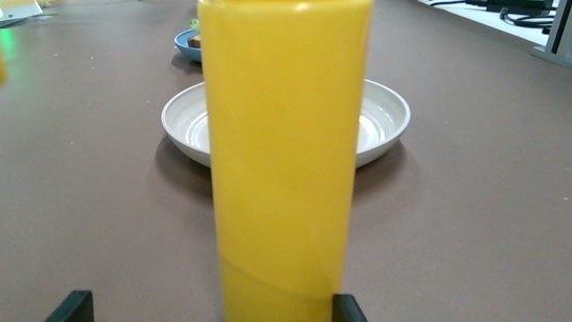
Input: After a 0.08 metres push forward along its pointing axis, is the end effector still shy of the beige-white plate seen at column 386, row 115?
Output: Yep
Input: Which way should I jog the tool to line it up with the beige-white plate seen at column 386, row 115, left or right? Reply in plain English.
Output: It's right for the beige-white plate seen at column 386, row 115.
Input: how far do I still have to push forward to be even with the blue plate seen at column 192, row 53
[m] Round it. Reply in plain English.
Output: Approximately 0.40 metres.
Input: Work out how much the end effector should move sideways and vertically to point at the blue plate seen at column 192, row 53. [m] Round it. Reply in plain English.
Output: The move is 0.05 metres left and 0.15 metres up.
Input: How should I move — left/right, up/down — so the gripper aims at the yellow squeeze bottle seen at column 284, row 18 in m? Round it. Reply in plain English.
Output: Correction is 0.02 metres right and 0.10 metres up.
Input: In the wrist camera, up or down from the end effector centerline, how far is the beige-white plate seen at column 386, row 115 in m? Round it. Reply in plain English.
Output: Nudge it 0.07 metres up.
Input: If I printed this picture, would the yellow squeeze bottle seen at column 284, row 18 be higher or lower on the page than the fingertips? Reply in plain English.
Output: In the picture, the yellow squeeze bottle seen at column 284, row 18 appears higher than the fingertips.
